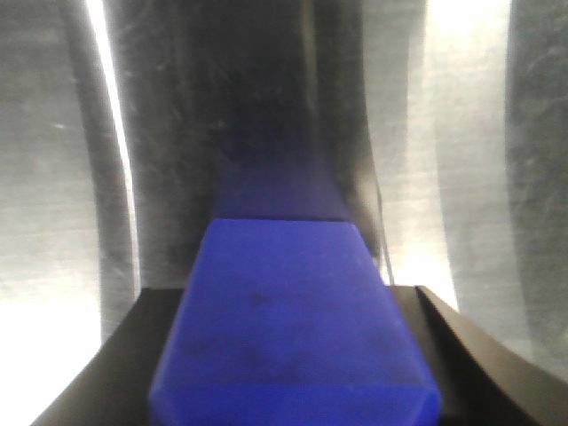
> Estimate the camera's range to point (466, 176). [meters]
around 0.125 meters
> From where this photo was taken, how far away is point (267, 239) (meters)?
around 0.112 meters
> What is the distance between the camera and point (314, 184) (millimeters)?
around 126 millimeters
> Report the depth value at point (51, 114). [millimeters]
around 116 millimeters
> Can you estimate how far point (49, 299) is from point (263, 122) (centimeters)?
around 8.3 centimeters
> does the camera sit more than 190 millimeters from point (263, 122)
nope
